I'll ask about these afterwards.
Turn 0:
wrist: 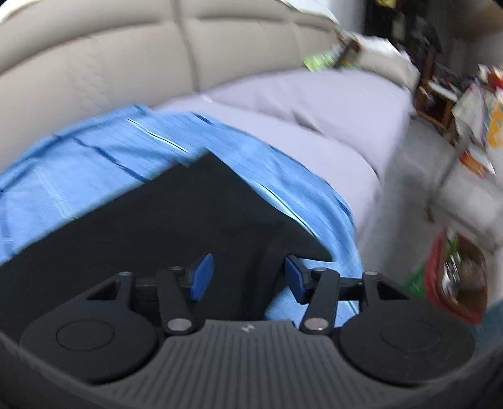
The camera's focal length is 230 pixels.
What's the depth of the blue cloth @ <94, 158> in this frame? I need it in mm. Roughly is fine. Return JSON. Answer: {"estimate_mm": 311}
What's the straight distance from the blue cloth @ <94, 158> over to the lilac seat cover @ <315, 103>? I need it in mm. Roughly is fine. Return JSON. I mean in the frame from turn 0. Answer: {"estimate_mm": 536}
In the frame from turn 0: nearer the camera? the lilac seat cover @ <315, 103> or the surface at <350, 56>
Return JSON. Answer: {"estimate": "lilac seat cover @ <315, 103>"}
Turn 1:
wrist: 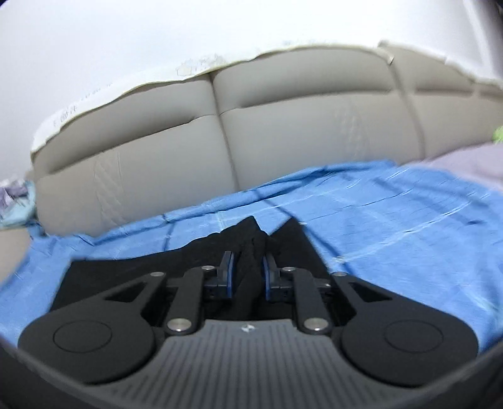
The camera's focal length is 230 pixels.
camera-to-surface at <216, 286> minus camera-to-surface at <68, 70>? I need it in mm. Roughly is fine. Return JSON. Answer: {"estimate_mm": -503}
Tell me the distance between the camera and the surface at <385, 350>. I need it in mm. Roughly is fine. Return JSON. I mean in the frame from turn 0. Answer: {"estimate_mm": 40}
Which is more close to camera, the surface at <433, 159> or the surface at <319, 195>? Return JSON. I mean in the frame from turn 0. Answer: {"estimate": "surface at <319, 195>"}
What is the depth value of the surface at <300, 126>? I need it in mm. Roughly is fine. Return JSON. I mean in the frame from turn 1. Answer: {"estimate_mm": 597}
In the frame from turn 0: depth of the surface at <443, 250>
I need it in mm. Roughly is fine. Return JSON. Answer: {"estimate_mm": 360}
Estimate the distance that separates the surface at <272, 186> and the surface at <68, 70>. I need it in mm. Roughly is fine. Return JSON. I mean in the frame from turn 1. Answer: {"estimate_mm": 878}
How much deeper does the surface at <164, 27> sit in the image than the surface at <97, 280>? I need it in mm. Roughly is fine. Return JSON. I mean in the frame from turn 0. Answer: {"estimate_mm": 367}
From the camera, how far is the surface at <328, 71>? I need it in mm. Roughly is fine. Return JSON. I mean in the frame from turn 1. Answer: {"estimate_mm": 613}
